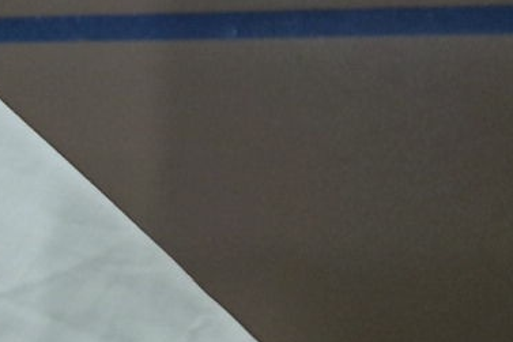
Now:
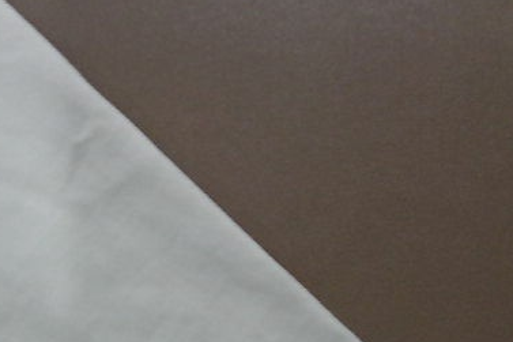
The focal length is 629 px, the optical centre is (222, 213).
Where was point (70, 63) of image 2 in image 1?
[187, 273]
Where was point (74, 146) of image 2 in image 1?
[190, 331]
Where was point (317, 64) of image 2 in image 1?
[361, 274]
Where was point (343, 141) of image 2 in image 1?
[382, 328]
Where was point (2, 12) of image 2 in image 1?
[140, 238]
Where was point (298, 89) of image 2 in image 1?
[348, 291]
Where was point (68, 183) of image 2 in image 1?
out of view
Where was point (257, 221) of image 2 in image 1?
out of view
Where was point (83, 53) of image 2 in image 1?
[196, 266]
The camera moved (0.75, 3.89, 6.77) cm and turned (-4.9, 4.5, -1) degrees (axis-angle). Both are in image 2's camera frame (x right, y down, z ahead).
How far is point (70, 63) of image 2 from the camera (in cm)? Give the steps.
In image 1: (187, 273)
Lens distortion: small
Without the rotation = (187, 273) rotated by (4.9, -4.5, 1) degrees = (137, 218)
Disparity in y = 218 - 63 = 155 px
Pixels from centre = 218 - 213 = 5 px
Depth = (focal length × move down - pixels from centre × move ahead) / disparity = (629 × 3.89 - 5 × 6.77) / 155 = (2446.81 - 33.85) / 155 = 2412.96 / 155 = 15.6 cm
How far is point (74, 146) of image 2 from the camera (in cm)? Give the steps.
In image 1: (190, 331)
Lens distortion: small
Without the rotation = (190, 331) rotated by (4.9, -4.5, 1) degrees = (139, 276)
Disparity in y = 276 - 146 = 130 px
Pixels from centre = 276 - 213 = 63 px
Depth = (focal length × move down - pixels from centre × move ahead) / disparity = (629 × 3.89 - 63 × 6.77) / 130 = (2446.81 - 426.51) / 130 = 2020.3 / 130 = 15.5 cm
